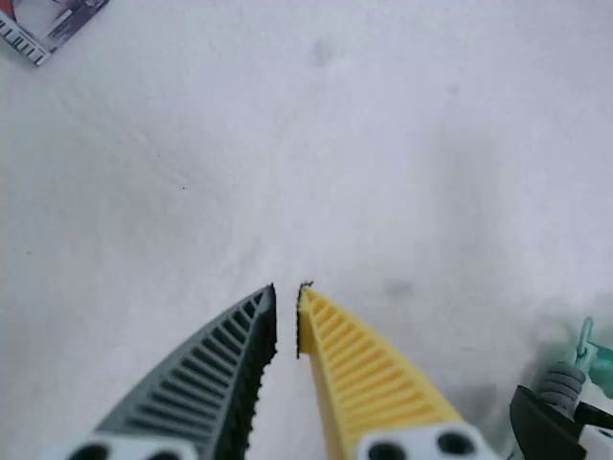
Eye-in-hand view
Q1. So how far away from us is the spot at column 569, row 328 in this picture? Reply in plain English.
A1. The spot at column 569, row 328 appears at a camera distance of 22.9 centimeters.

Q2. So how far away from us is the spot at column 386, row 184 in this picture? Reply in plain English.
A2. The spot at column 386, row 184 appears at a camera distance of 21.3 centimeters.

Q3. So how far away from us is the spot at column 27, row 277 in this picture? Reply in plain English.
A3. The spot at column 27, row 277 appears at a camera distance of 16.6 centimeters.

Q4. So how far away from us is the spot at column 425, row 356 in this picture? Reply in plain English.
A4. The spot at column 425, row 356 appears at a camera distance of 20.4 centimeters.

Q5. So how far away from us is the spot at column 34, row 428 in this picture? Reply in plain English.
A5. The spot at column 34, row 428 appears at a camera distance of 15.9 centimeters.

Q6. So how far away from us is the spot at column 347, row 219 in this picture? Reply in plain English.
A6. The spot at column 347, row 219 appears at a camera distance of 20.4 centimeters.

